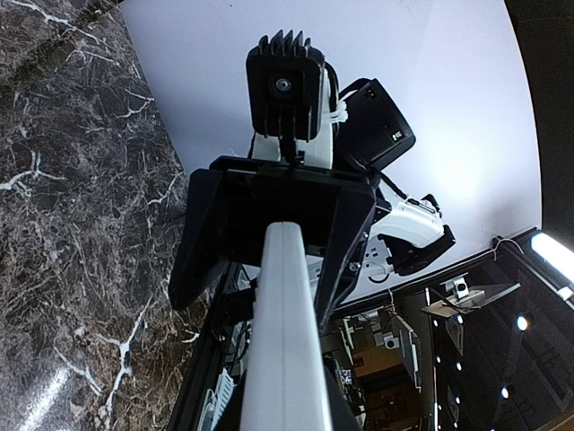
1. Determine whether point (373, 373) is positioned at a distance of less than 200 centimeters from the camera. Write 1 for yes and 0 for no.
0
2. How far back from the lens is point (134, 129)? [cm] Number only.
48.7
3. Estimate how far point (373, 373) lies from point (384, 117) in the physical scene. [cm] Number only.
484.0
